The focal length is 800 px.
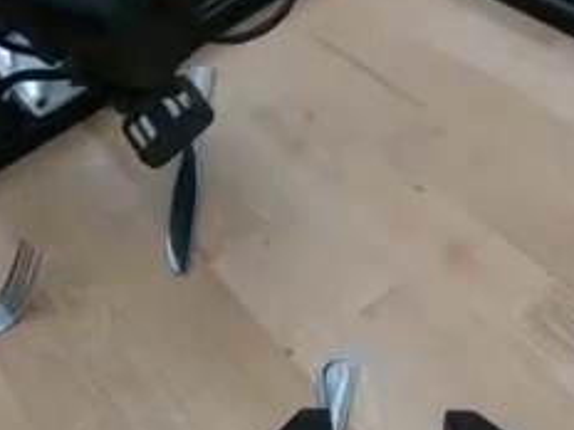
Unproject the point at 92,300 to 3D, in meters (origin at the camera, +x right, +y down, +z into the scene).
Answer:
(-0.124, 0.056, 0.514)

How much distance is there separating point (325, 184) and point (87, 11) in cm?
19.4

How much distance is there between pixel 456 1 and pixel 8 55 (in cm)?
34.9

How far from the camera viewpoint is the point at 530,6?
594 millimetres

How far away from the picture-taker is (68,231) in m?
0.566

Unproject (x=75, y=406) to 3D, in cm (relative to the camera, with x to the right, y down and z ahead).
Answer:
(-12.3, 11.2, 46.1)

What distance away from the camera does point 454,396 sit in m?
0.403

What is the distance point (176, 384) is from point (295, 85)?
0.855 ft

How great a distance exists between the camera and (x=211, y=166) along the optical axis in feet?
1.883

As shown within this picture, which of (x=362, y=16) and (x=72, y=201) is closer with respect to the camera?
(x=72, y=201)

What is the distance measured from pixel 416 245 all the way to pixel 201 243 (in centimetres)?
14.1

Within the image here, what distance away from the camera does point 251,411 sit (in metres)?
0.428

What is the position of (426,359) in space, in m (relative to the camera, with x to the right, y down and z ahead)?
(0.075, 0.078, 0.422)

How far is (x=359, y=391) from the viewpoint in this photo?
0.418 metres

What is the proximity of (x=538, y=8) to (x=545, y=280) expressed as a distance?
0.795ft

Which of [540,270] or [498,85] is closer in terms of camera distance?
[540,270]

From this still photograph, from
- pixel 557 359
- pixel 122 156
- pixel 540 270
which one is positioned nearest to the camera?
pixel 557 359

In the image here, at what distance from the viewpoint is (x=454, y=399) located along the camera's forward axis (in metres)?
0.402

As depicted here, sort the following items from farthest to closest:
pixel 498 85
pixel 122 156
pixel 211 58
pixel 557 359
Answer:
1. pixel 211 58
2. pixel 122 156
3. pixel 498 85
4. pixel 557 359

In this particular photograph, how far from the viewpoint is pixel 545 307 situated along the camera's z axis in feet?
1.394

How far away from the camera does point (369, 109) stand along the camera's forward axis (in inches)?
22.51

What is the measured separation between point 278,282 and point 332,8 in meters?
0.282
